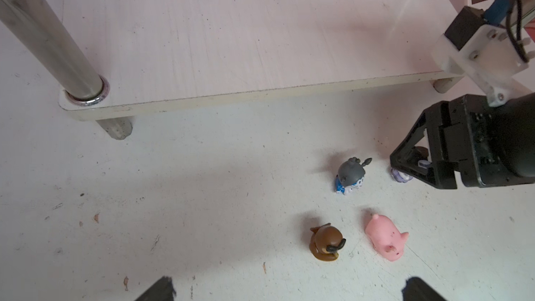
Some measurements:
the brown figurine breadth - 32 mm.
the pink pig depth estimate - 251 mm.
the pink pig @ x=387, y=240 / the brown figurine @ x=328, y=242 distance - 75 mm.
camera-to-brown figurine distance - 220 mm.
